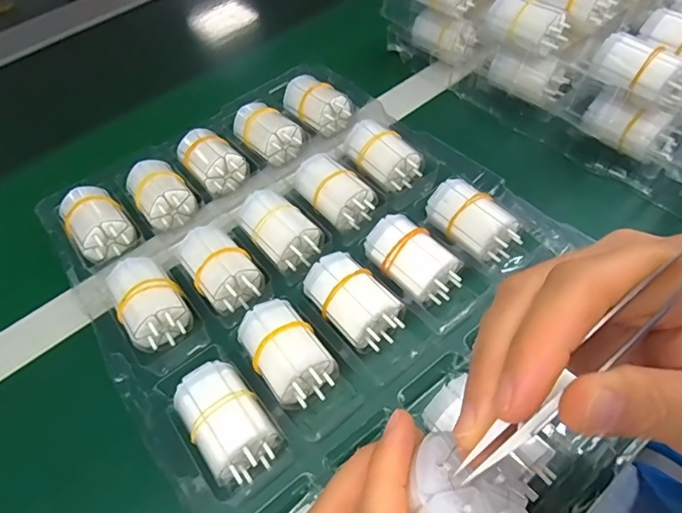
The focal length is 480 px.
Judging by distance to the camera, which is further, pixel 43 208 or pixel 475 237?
pixel 43 208

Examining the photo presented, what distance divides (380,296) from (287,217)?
0.303ft

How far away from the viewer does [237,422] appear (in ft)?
0.85

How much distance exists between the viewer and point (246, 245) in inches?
13.48

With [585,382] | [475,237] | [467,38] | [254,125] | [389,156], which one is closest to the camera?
[585,382]

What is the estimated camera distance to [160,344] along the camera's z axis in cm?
31.8

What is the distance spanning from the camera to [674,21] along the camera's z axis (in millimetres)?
361

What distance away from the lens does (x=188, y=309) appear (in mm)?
320

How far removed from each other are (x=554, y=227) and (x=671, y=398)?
0.21 meters

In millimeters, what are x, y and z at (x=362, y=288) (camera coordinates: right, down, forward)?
(14, 20, 300)

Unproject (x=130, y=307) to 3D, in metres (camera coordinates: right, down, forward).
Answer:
(-0.134, 0.033, 0.308)

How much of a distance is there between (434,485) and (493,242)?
203mm

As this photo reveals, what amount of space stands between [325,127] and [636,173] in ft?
0.81

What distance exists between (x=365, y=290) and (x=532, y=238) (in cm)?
12.8

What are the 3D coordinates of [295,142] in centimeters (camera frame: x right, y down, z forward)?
(-3.8, -9.5, 40.3)

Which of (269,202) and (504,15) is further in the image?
(504,15)

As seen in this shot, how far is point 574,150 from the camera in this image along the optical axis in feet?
1.27

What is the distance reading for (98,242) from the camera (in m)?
0.36

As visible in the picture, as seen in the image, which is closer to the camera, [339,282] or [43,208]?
[339,282]

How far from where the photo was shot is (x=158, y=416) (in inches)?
10.95

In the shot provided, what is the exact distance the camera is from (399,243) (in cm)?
31.3

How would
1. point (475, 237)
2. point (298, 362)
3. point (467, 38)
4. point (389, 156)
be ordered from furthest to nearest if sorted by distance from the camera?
point (467, 38)
point (389, 156)
point (475, 237)
point (298, 362)

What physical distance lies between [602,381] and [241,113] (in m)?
0.37
